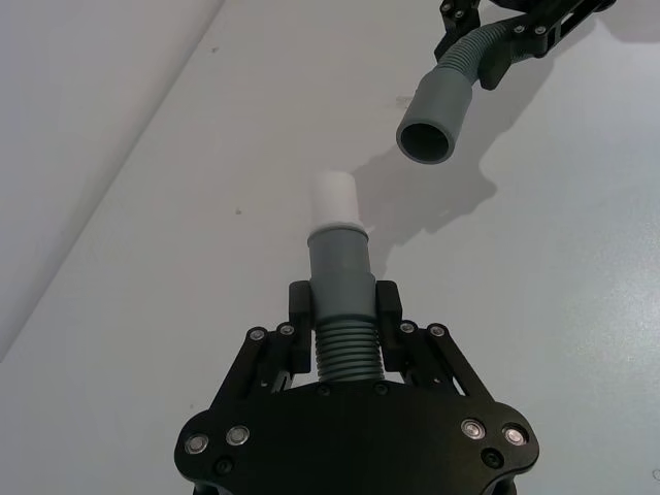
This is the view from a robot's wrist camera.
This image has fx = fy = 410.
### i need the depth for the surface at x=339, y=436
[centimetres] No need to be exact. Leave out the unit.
10

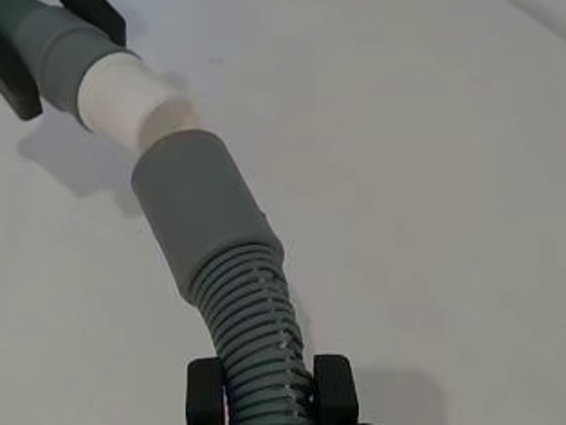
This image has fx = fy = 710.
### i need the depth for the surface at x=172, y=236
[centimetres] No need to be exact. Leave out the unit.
17

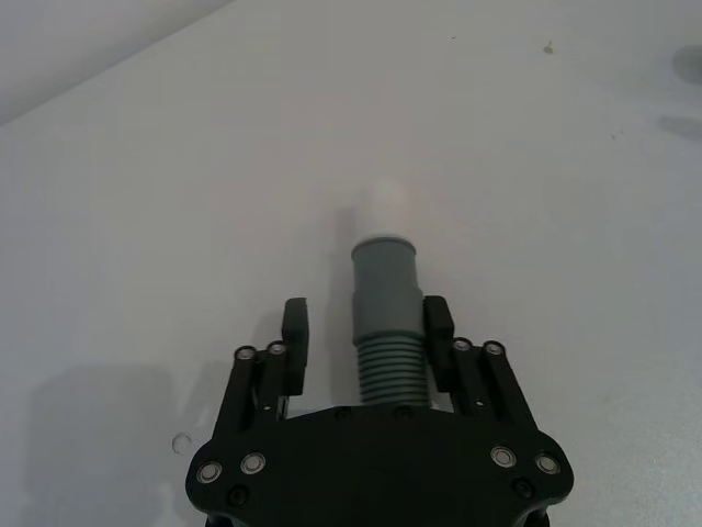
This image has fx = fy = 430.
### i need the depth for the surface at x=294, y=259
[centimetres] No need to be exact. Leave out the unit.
17

